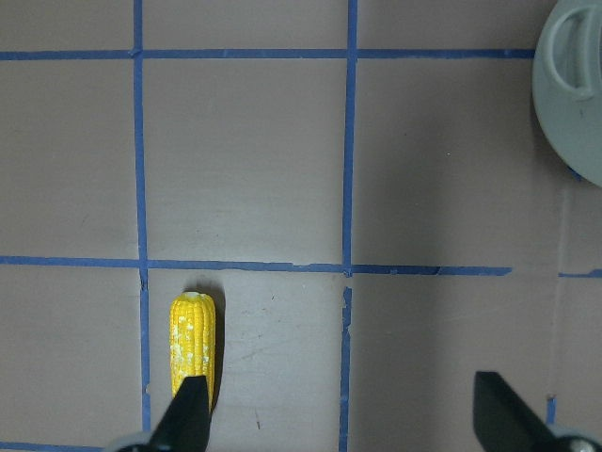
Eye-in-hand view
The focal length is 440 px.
Q1. Check whether the corn @ (192,339) lies right of the TCP. Write 1 for yes and 0 for no.
A1. 0

Q2. Along the approach direction, how far is the corn @ (192,339) past the fingertips (mm)?
A2. Approximately 299 mm.

